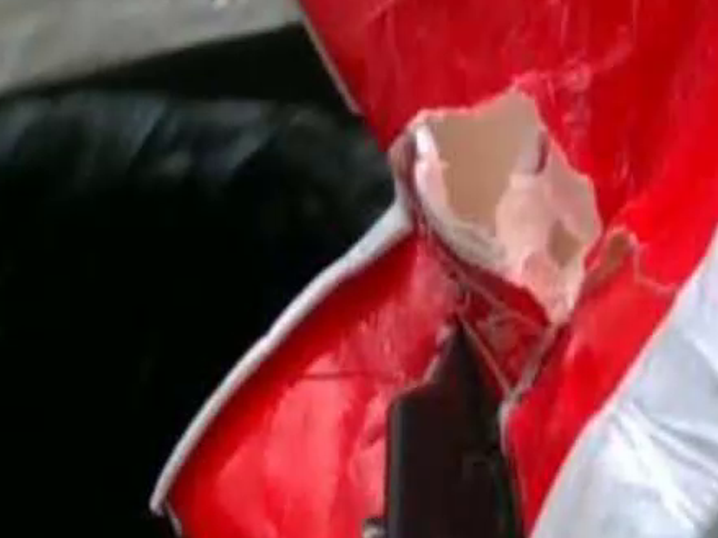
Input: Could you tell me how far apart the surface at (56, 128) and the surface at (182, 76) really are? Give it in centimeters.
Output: 68.0 cm.
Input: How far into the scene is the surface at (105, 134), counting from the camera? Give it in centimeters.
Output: 20.5 cm.
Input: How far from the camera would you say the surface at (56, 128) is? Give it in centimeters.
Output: 20.0 cm.
